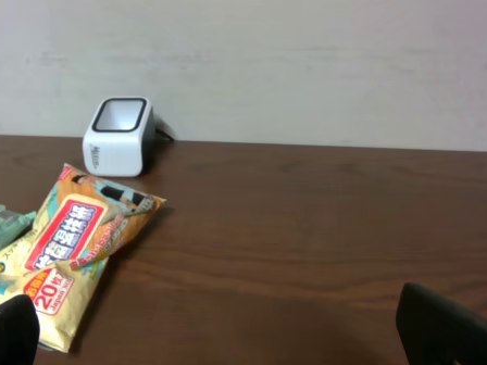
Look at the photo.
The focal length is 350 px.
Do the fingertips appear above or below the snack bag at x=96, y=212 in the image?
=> The fingertips appear below the snack bag at x=96, y=212 in the image.
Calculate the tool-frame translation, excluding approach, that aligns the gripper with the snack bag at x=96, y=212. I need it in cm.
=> Shift 11.3 cm to the left and 8.9 cm down.
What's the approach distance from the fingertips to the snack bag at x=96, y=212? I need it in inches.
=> The snack bag at x=96, y=212 is 9.2 in ahead.
